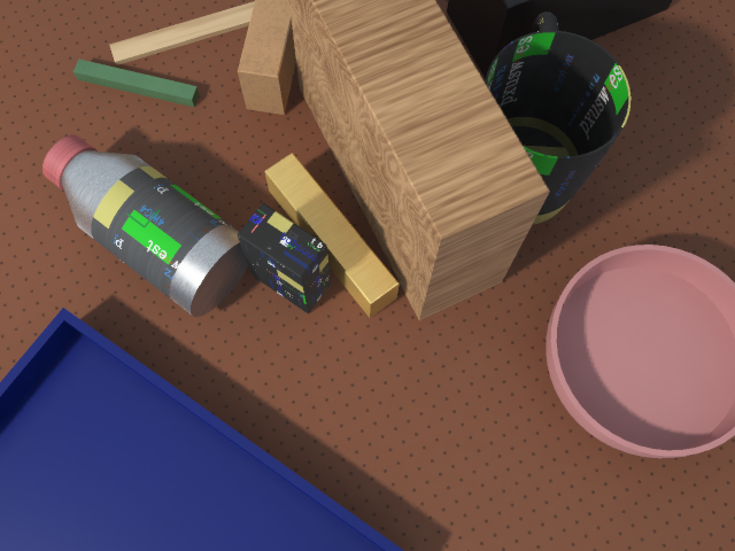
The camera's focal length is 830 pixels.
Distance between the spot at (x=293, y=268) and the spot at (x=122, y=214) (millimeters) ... 100 mm
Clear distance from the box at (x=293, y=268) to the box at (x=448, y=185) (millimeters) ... 37 mm
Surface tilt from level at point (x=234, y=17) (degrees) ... 0 deg
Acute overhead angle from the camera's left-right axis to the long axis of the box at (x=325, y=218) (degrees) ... 53 deg
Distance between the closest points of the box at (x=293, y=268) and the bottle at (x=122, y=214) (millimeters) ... 3 mm
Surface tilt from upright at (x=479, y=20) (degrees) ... 0 deg
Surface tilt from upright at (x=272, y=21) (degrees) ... 90 deg
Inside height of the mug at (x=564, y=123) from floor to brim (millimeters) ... 89 mm
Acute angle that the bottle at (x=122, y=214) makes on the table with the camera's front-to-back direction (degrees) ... 55 deg
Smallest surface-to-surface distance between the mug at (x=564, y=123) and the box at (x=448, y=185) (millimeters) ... 7 mm
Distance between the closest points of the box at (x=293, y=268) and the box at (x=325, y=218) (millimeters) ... 6 mm
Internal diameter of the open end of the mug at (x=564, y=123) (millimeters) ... 71 mm
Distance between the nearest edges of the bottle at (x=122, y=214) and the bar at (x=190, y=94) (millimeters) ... 52 mm
